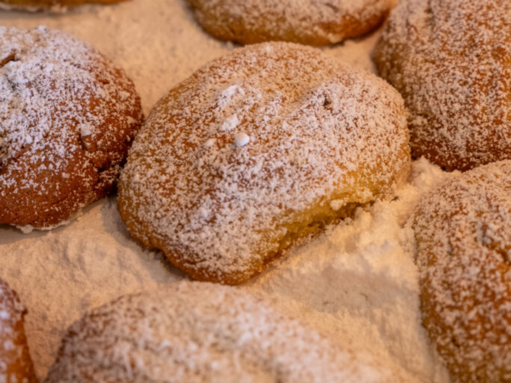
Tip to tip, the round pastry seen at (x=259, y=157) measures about 6.2 cm.
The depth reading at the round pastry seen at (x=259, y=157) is 13.1 cm.
